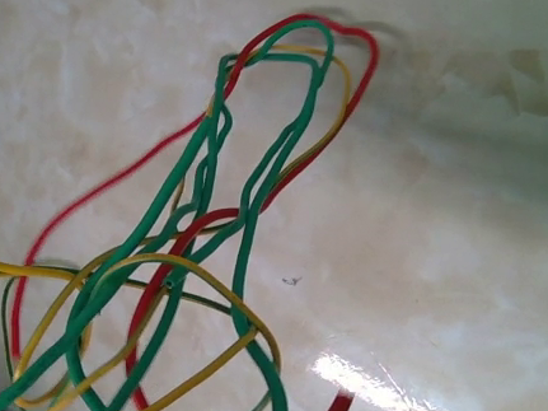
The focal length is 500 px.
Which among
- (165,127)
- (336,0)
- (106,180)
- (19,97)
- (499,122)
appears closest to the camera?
(499,122)

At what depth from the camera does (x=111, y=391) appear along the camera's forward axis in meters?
0.283

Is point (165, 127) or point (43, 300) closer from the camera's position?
point (165, 127)

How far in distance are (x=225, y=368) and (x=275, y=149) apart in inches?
4.23

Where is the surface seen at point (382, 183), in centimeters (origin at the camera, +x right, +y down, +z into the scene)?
(4.2, -0.8, 19.7)

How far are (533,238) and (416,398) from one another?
0.073 meters

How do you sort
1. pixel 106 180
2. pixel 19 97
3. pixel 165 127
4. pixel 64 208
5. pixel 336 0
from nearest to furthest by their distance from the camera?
pixel 336 0, pixel 165 127, pixel 106 180, pixel 64 208, pixel 19 97

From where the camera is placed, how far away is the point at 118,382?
0.280 m

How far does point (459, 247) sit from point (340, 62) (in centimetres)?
8.7

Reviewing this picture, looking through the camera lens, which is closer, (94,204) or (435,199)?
(435,199)

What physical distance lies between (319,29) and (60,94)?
0.182 m

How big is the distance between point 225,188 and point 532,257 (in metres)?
0.134

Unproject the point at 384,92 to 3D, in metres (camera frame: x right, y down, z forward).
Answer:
(0.043, -0.043, 0.197)

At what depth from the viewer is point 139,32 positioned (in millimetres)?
275

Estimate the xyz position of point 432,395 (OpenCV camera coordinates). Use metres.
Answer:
(0.060, 0.071, 0.183)

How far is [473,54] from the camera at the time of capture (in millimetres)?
180

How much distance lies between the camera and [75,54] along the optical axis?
0.306 metres

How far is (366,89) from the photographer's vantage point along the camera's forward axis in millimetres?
201

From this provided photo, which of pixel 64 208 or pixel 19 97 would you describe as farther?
pixel 19 97

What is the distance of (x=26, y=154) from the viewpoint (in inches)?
13.21

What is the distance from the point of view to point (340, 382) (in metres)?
0.204

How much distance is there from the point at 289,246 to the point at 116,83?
14.4 cm

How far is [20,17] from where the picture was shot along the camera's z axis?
13.36 inches
